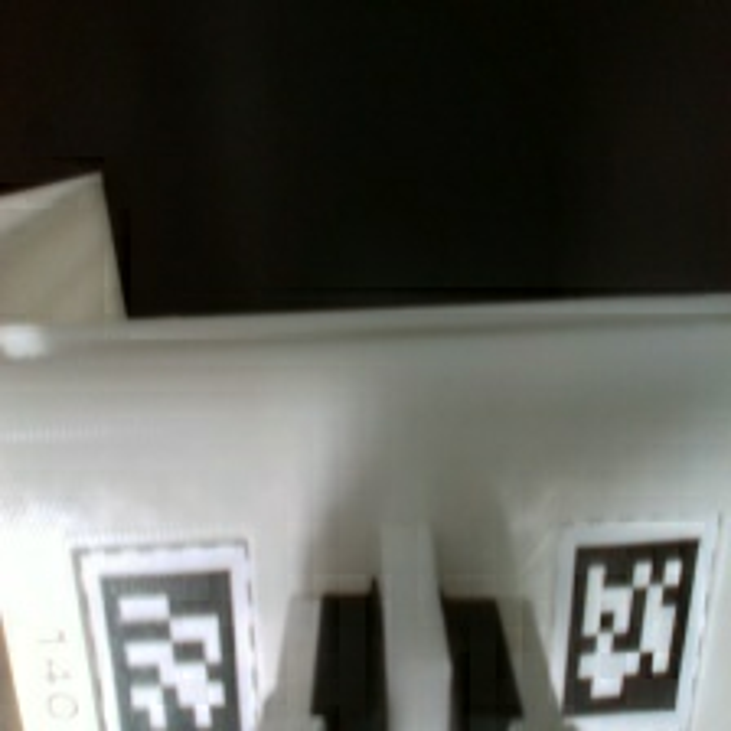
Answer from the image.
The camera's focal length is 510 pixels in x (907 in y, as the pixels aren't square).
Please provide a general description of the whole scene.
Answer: A pale, smooth surface fills the lower part of the view, and the area above its upper edge is almost entirely black. Two black-and-white square-patterned markers appear at the lower left and lower right, with pale and dark gripper parts between them. A pale, angular shape is visible at the left edge, and the image is somewhat blurry.
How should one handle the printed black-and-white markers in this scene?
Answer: The markers should be kept clean, flat and unobstructed so that their patterns remain readable.
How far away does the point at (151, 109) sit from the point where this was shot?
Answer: About 12.4 cm.
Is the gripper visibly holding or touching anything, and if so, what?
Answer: The gripper at the bottom edge appears close to a pale, smooth surface, but it is not clear whether it is holding or touching it.
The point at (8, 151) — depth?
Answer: About 12.6 cm.
